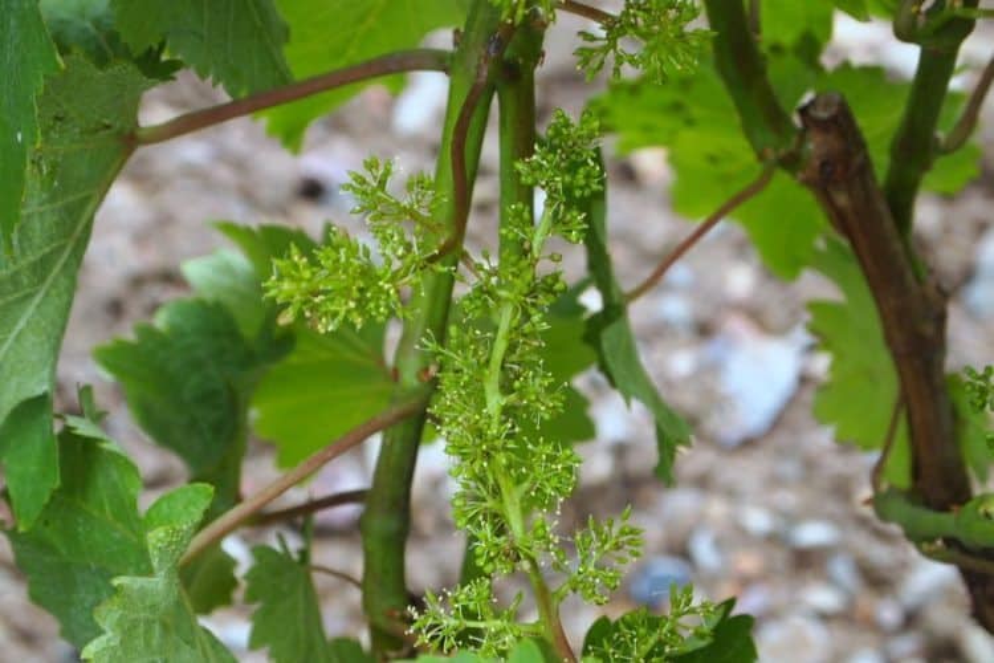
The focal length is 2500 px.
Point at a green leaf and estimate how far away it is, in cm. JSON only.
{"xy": [624, 346], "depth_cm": 65.5}
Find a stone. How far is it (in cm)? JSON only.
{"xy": [658, 580], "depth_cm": 126.4}
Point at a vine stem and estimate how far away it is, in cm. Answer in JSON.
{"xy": [294, 92], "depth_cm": 60.2}
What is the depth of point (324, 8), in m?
0.711
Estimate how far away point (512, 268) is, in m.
0.519
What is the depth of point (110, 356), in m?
0.737
